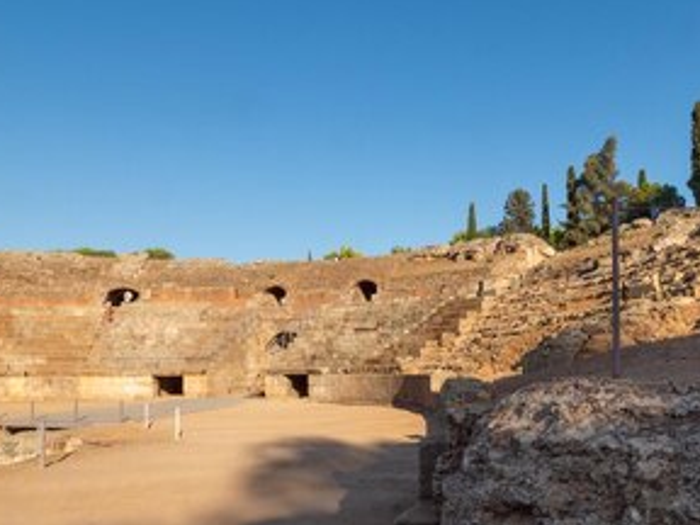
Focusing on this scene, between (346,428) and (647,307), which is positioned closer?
(647,307)

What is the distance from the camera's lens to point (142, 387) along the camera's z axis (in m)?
24.7

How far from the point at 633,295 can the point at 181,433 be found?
10.7 m

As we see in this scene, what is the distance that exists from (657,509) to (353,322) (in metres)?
22.5

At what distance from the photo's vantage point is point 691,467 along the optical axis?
109 inches

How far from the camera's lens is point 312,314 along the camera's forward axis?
26748 mm

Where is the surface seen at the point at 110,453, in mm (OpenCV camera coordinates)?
(-4405, 3603, 11233)

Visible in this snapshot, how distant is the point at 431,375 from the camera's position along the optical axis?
16521 millimetres

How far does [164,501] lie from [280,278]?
24.2 m

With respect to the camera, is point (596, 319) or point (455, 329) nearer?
point (596, 319)

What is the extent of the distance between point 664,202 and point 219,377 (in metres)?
41.3

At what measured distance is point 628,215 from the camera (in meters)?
50.5

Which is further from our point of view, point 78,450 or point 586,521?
point 78,450

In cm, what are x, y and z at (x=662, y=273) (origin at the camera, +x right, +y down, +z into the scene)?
(807, 40, 1579)

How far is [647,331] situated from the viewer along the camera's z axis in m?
9.43

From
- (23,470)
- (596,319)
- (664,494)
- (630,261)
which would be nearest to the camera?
(664,494)

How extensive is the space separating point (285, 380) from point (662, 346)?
16929 mm

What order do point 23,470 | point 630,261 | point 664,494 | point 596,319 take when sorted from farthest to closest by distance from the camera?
point 630,261 → point 596,319 → point 23,470 → point 664,494

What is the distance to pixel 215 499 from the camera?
7.42 meters

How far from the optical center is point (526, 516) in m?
3.13

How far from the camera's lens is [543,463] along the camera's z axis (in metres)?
3.16

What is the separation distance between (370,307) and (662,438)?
22966 millimetres

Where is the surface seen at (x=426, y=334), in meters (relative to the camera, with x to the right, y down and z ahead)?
(2.80, 2.75, 22.08)
